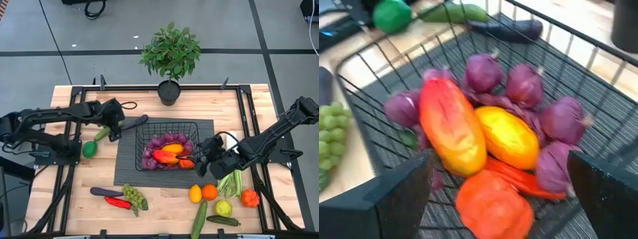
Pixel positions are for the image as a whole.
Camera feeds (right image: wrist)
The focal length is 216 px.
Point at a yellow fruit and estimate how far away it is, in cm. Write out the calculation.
Pixel: (509, 135)
Edges: (494, 156), (517, 117)
Size in pixels = sqrt((517 - 494)^2 + (156 - 117)^2) = 45 px
Physical size ≈ 5.3 cm
Depth = focal length * physical size / size in pixels = 216 * 5.3 / 45 = 25.4 cm
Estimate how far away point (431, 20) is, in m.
0.50
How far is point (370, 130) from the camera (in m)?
0.35
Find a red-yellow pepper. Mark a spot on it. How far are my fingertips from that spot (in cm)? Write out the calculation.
Where the fingertips would meet: at (504, 157), depth ≈ 10.9 cm
Red-yellow pepper: at (449, 129), depth ≈ 21.6 cm
Ahead = object depth - fingertip depth = 21.6 - 10.9 = 10.7 cm
Right of the fingertips ≈ -4.5 cm
Down from the fingertips ≈ -1.0 cm
Straight-line distance = sqrt(ahead^2 + right^2 + down^2) = sqrt(10.7^2 + (-4.5)^2 + (-1.0)^2) = 11.7 cm
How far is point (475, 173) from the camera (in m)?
0.22
